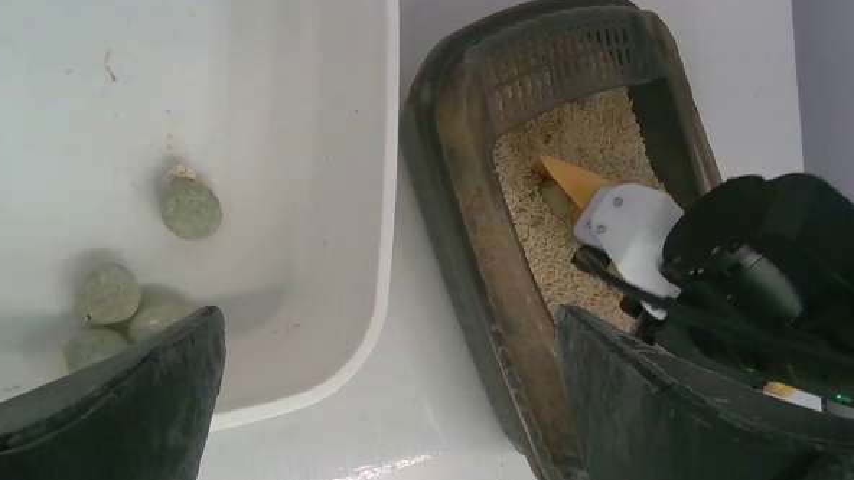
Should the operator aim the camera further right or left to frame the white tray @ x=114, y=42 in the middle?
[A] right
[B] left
B

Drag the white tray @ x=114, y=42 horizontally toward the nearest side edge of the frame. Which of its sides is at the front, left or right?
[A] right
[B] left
B

